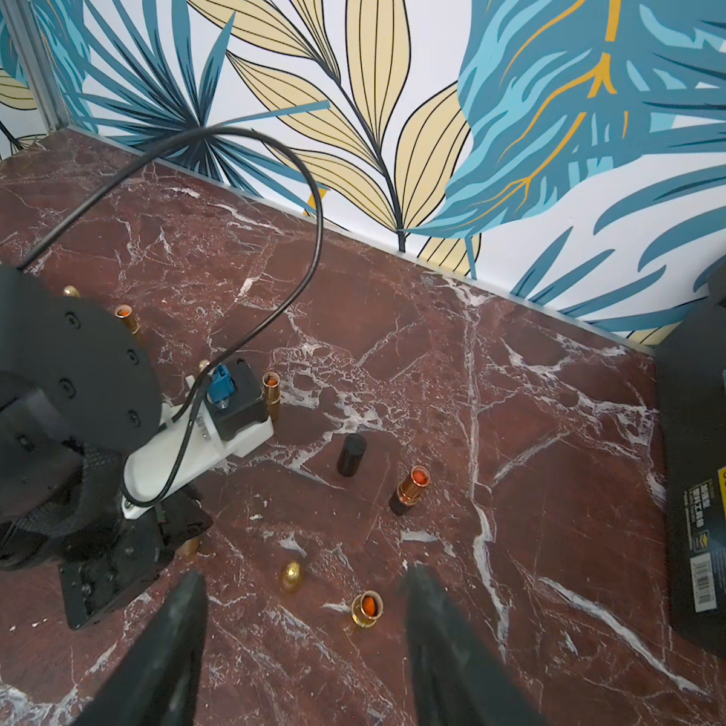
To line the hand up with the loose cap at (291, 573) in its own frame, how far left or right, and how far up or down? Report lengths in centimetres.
Move 1.1cm left and 18.5cm down.

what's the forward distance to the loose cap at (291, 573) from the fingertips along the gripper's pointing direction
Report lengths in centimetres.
That'd be 14.5cm.

